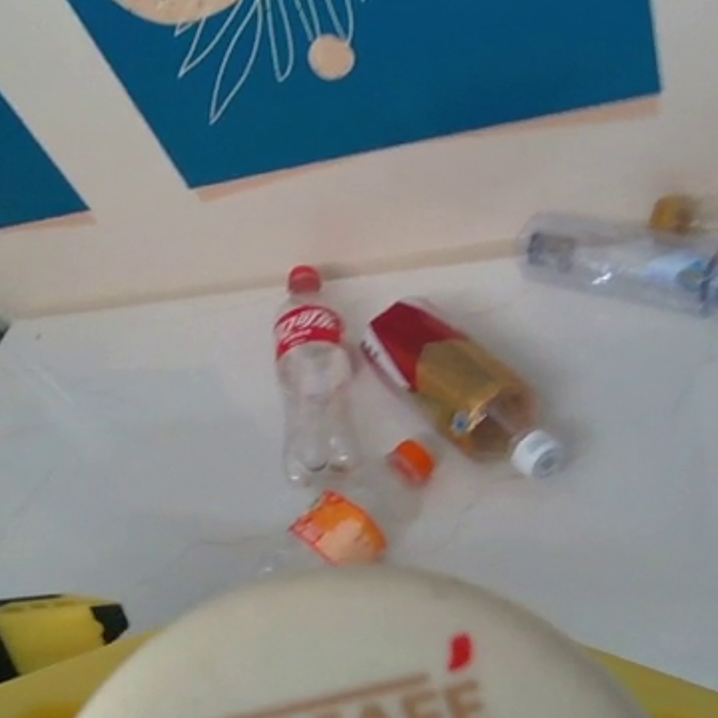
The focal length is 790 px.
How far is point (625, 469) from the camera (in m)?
0.522
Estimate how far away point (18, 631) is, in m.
0.375
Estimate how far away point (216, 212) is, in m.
0.749
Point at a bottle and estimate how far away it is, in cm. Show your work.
Position in the image: (615, 258)
Edge pixels: (634, 298), (649, 230)
Size in pixels = √((649 − 634)² + (298 − 230)²) = 70 px
Real size ≈ 5.2 cm
Distance = focal length × real size ÷ size in pixels = 790 × 5.2 ÷ 70 = 58.7 cm
